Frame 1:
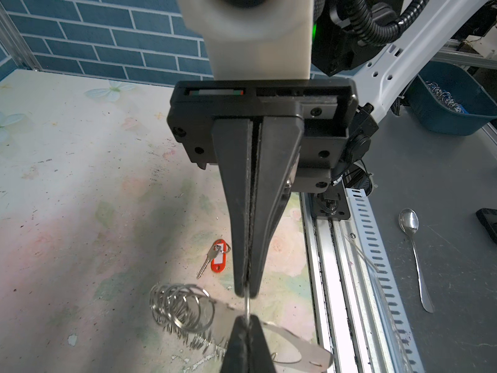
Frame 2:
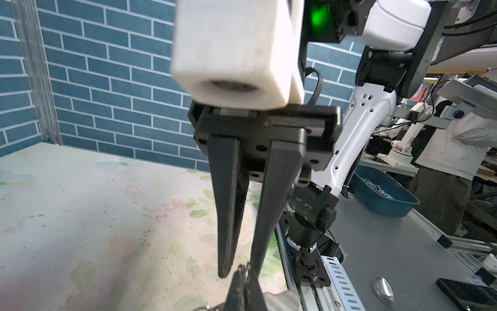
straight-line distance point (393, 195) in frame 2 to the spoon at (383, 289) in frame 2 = 49.0 centimetres
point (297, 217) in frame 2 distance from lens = 39.6 centimetres
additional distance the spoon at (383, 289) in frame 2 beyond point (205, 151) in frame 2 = 22.7 centimetres
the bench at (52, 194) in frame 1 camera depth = 33.9 centimetres
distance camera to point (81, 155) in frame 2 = 55.2 centimetres
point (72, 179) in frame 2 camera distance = 45.0 centimetres
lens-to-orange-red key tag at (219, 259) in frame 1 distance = 30.6 centimetres
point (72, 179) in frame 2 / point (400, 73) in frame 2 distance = 70.4 centimetres
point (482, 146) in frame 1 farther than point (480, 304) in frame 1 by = 24.4 centimetres
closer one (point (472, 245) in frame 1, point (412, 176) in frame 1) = point (472, 245) in frame 1
